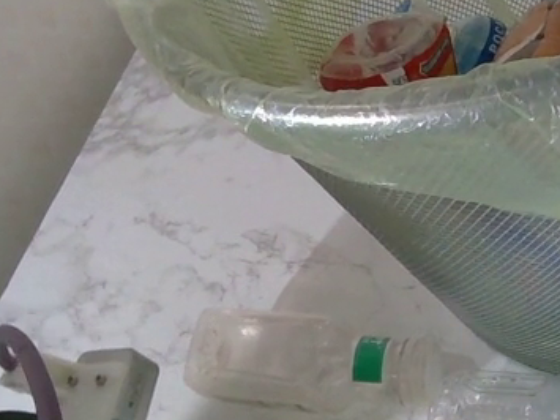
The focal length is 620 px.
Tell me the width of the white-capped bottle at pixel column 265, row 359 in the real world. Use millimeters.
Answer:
Looks like 57 mm.
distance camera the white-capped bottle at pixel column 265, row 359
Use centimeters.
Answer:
Approximately 39.9 cm.
